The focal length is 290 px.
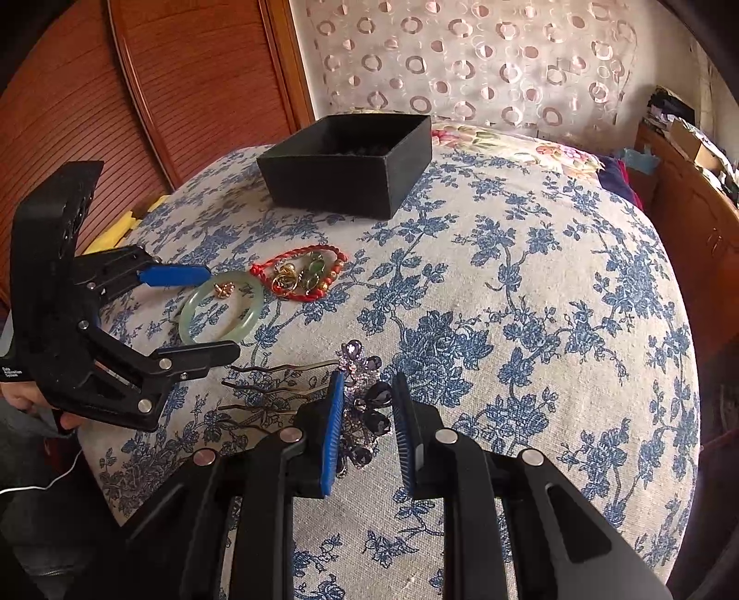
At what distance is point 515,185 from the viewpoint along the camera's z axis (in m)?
0.24

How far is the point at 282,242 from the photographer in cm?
22.7

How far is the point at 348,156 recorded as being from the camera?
0.18 meters

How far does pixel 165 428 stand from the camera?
13.8 cm

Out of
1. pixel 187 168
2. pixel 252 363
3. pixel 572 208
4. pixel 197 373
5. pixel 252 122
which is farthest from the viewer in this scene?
pixel 252 122

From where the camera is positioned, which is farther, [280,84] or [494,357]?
[280,84]

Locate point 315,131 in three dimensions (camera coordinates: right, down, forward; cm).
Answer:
(-6.0, -20.5, 27.3)

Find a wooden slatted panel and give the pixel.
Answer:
(185, 93)

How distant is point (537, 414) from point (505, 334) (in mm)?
50

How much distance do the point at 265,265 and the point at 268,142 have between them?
1.21 m

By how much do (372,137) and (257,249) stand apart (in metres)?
0.18

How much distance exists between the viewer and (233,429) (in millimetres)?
136

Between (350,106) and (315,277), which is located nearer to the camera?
(315,277)

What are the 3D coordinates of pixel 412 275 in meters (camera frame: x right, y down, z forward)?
(0.029, -0.024, 0.185)

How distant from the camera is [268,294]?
0.19m

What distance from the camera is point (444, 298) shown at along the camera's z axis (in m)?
0.17

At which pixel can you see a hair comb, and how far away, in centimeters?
[365, 406], 12.0 centimeters

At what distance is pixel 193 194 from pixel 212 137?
74.8 cm

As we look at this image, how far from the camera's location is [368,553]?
0.09 meters
